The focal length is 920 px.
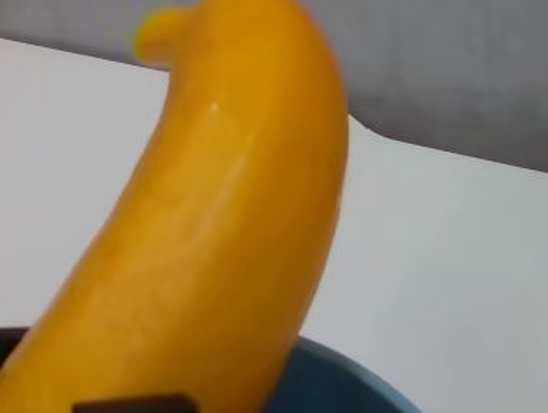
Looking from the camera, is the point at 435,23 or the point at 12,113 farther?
the point at 12,113

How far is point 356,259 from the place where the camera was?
0.490 meters

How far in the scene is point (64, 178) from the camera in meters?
0.595

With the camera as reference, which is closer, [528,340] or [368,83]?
[528,340]

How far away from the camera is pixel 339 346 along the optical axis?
1.429 feet

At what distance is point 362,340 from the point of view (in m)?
0.437

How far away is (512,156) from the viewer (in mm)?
587

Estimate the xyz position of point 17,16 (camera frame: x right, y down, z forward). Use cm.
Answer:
(-22.0, -16.3, 79.0)

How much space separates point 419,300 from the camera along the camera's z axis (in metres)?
0.457

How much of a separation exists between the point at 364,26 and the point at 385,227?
15.3 centimetres

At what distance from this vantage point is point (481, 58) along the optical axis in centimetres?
55.9

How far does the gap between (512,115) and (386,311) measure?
0.183 meters

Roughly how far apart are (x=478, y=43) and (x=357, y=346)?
0.218 metres

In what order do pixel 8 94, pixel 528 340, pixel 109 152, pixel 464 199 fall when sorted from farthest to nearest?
pixel 8 94 → pixel 109 152 → pixel 464 199 → pixel 528 340

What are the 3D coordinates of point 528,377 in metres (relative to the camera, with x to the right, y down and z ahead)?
(0.110, 0.073, 0.407)

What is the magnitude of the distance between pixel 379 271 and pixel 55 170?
24.2cm

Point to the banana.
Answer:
(226,237)

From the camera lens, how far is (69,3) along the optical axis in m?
0.747
